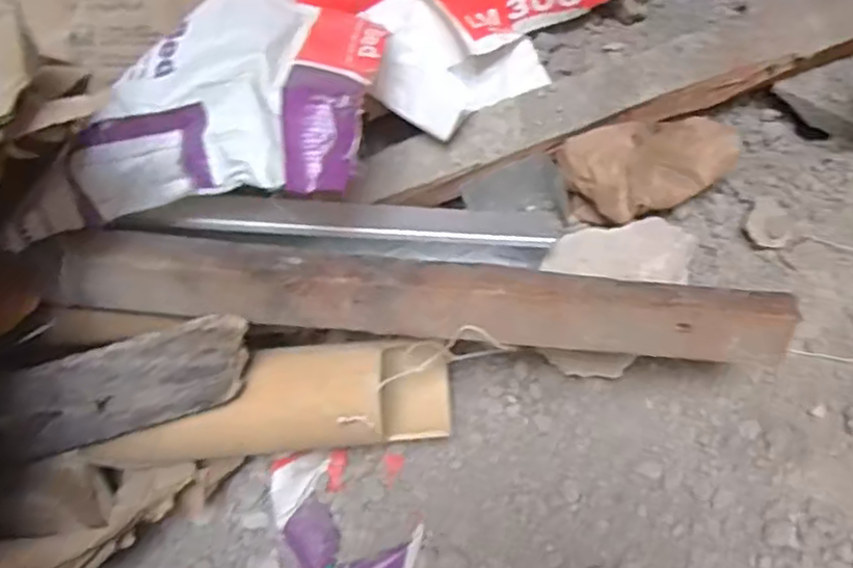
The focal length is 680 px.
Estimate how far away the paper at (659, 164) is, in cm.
53.0
